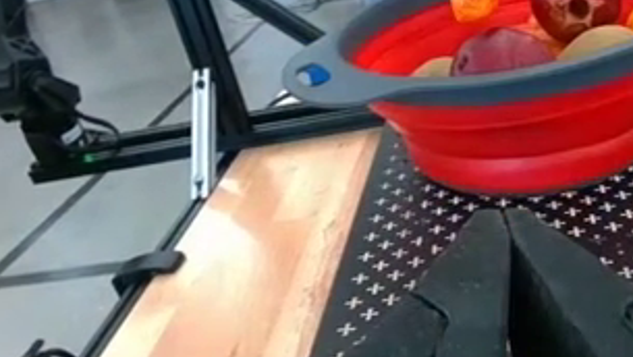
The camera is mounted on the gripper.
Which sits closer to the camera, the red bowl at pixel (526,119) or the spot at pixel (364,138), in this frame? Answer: The red bowl at pixel (526,119).
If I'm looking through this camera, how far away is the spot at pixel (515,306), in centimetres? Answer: About 8.6cm.
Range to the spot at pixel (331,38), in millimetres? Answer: About 353mm.
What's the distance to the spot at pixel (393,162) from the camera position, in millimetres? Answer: About 381mm.
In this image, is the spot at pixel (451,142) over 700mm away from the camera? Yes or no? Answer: No.
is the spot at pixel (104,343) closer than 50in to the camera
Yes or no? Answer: Yes.
